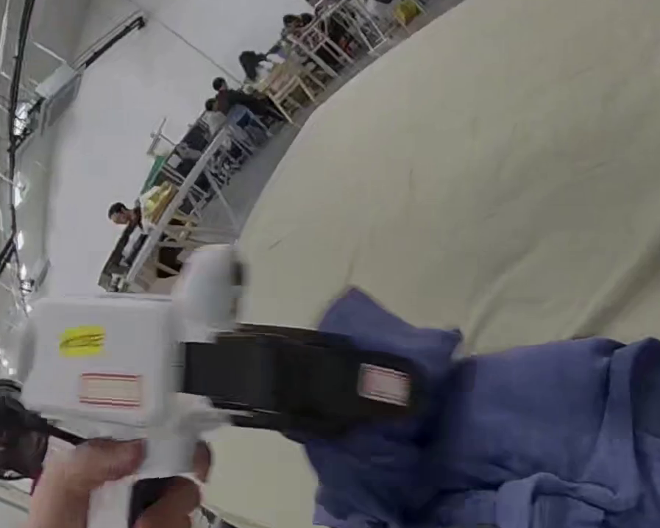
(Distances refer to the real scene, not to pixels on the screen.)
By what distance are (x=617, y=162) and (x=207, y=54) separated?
9.251 meters

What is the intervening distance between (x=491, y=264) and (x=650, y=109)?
243mm

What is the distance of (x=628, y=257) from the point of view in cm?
26.7

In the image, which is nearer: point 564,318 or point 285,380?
point 285,380

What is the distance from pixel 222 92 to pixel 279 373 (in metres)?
6.311

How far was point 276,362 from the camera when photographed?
0.204m

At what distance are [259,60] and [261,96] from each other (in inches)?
27.89

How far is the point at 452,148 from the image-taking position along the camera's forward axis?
589 mm

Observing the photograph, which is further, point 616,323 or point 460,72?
point 460,72

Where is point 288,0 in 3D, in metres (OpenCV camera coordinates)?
(-1.050, -4.641, 6.692)

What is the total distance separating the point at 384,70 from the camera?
1271mm

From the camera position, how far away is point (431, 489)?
263 millimetres

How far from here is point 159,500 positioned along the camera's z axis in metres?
0.198

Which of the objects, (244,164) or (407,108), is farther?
(244,164)

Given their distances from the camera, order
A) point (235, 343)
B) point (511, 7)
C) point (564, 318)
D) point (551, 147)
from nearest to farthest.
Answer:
point (235, 343), point (564, 318), point (551, 147), point (511, 7)

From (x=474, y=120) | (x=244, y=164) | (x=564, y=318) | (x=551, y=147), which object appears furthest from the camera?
(x=244, y=164)

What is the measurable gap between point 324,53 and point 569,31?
5447mm

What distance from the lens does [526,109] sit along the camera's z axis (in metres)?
0.501

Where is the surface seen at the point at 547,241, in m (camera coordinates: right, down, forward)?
(0.195, -0.026, 0.347)

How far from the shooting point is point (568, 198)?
0.355m

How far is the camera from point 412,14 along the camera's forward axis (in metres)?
4.350

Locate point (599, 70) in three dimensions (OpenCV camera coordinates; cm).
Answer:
(31.8, -27.0, 43.2)

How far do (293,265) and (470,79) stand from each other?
479mm
